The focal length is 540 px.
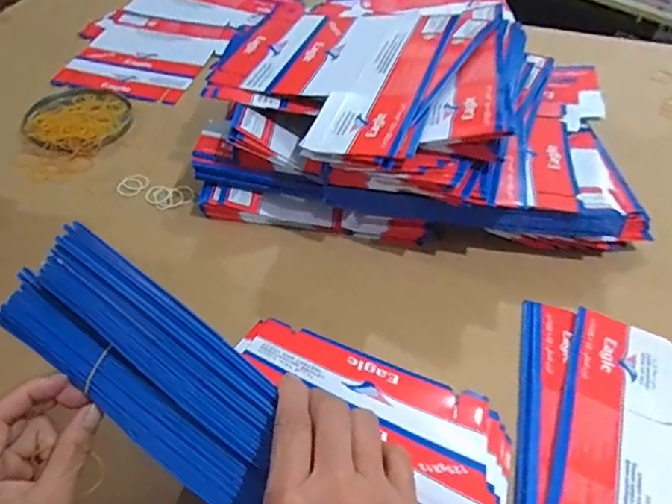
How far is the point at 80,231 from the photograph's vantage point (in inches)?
11.94

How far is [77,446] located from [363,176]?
1.459 ft

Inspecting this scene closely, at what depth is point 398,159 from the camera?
603 millimetres

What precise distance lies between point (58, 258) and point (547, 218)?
54.8 centimetres

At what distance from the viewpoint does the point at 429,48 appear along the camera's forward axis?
746 mm

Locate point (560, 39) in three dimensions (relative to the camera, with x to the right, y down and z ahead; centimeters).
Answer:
(41.9, -39.9, 112.7)

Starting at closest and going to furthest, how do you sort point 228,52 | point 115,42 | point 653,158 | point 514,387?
1. point 514,387
2. point 228,52
3. point 653,158
4. point 115,42

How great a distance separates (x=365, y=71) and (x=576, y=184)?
0.290 meters

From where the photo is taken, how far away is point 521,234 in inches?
27.69

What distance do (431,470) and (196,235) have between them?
0.402 metres

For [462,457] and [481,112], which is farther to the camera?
[481,112]

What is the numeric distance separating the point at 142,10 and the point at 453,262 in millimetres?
827

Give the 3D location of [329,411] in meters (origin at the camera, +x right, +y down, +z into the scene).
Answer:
(-0.004, 0.081, 0.274)

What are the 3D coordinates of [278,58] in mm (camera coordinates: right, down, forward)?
(-84, -270, 781)

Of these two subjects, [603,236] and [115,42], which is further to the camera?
[115,42]

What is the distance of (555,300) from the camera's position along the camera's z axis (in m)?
0.664

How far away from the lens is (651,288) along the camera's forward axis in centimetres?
70.1

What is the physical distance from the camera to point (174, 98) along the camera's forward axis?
914 millimetres

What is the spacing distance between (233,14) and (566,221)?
2.560 ft

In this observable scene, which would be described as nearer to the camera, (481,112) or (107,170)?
(481,112)

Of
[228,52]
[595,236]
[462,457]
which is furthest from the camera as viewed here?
[228,52]

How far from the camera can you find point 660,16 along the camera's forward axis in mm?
2144

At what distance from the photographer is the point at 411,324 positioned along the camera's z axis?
61.4 centimetres
